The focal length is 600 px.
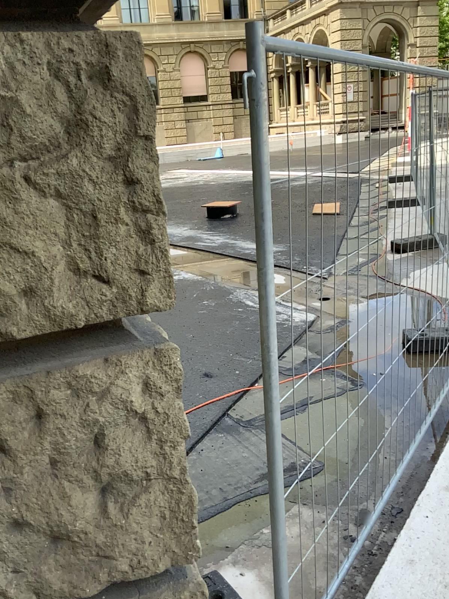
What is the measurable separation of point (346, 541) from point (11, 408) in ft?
6.84

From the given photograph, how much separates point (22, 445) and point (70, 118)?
0.53 meters

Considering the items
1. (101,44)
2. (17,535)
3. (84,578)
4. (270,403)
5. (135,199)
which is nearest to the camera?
(101,44)

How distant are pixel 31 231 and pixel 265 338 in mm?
729

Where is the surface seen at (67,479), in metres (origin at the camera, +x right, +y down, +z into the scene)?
(-0.27, 0.31, 1.04)

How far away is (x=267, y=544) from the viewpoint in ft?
8.47

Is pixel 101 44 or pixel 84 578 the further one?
pixel 84 578

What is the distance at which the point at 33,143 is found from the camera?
2.92 ft

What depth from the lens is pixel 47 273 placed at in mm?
941

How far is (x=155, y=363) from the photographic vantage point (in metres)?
1.03

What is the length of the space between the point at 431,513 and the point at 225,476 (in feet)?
3.68

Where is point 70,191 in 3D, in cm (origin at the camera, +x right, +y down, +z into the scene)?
(-24, -17, 92)

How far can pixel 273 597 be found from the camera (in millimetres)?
1801

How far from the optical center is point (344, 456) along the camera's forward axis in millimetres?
3206

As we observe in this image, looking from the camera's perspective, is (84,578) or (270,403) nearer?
(84,578)

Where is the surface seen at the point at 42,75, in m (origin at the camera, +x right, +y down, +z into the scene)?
(-0.26, -0.32, 0.87)

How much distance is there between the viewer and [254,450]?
11.2ft

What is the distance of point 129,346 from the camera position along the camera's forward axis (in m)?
1.03

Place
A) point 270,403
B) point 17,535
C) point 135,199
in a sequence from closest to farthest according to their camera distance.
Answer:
point 135,199 < point 17,535 < point 270,403

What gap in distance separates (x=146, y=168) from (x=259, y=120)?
0.50m

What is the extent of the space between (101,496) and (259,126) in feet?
2.78

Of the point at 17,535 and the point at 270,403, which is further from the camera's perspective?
the point at 270,403

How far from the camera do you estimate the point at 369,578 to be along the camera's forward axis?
230cm
